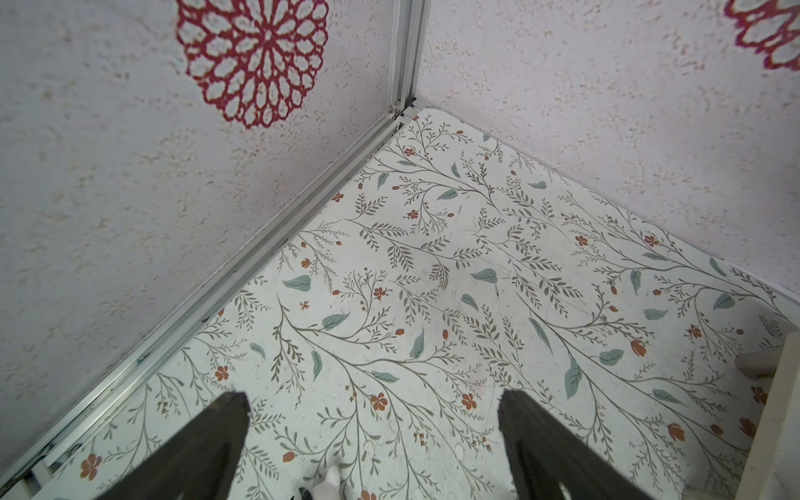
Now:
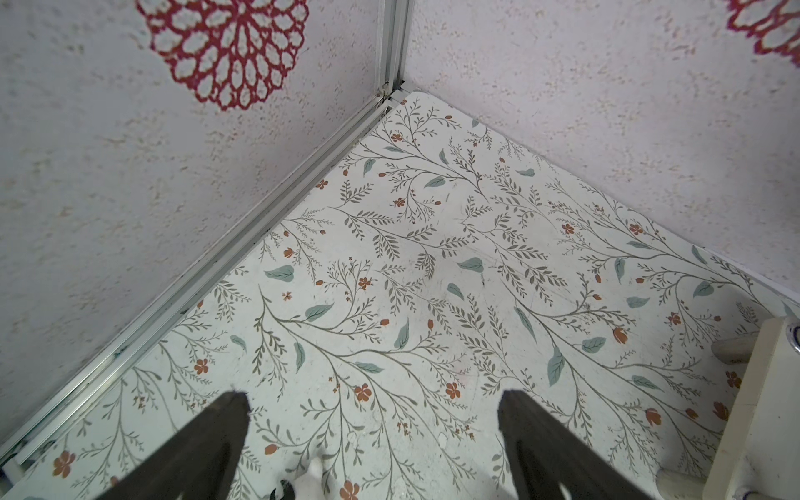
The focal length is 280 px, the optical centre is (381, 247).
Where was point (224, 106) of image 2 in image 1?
[248, 125]
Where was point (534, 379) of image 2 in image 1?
[551, 391]
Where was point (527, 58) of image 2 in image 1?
[536, 75]
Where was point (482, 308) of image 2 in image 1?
[497, 319]
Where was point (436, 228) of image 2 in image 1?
[450, 239]
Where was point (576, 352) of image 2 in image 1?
[594, 364]
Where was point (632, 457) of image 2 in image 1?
[656, 473]
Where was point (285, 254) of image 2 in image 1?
[303, 264]
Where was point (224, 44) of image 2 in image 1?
[251, 68]
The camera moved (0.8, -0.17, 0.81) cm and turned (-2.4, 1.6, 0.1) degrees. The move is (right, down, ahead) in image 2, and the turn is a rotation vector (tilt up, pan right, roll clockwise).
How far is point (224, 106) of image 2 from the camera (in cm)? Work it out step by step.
In image 1: (248, 125)
Lens distortion: small, but non-square pixels can throw off triangulation
Estimated depth ≈ 28.8 cm
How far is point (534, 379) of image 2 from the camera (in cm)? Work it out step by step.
In image 1: (551, 391)
Lens distortion: small, but non-square pixels can throw off triangulation
Estimated depth ≈ 28.5 cm
